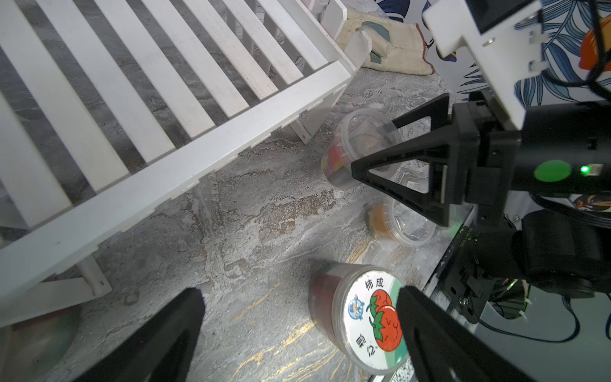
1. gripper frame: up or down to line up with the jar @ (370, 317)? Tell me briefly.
Go down.
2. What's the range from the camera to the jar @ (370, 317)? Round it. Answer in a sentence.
In this image, the depth of the jar @ (370, 317) is roughly 8 inches.
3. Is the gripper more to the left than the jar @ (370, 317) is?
yep
